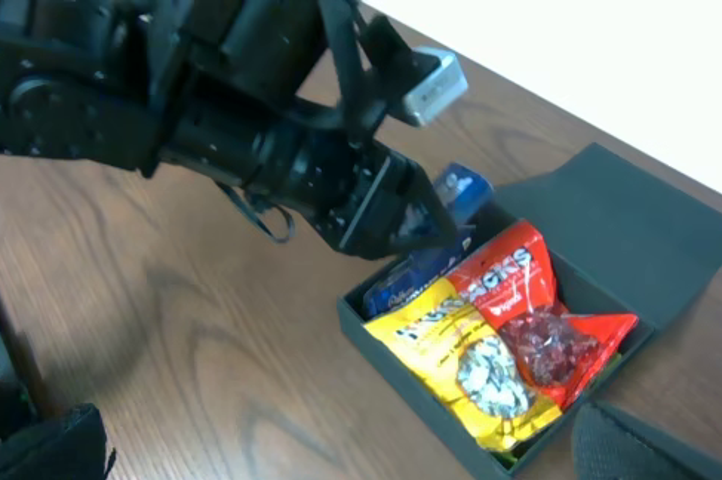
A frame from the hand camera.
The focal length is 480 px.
Q: In gripper-forward terms, how far away is the red snack packet located at [562, 342] from the tips? Answer in a sentence.
A: The red snack packet located at [562, 342] lies ahead of the gripper tips, along the gripper axis, by 10.8 in.
Q: In gripper-forward terms, how far away is the yellow snack packet located at [436, 334] from the tips? Answer in a sentence.
A: The yellow snack packet located at [436, 334] lies ahead of the gripper tips, along the gripper axis, by 10.9 in.
Q: Compute the lateral displacement of the yellow snack packet located at [436, 334] from the center of the fingertips. Answer in a sentence.
A: The side offset from the fingertips to the yellow snack packet located at [436, 334] works out to 3.4 in to the right.
Q: Please say whether the red snack packet located at [562, 342] lies to the right of the robot's hand. Reply YES or NO.
A: YES
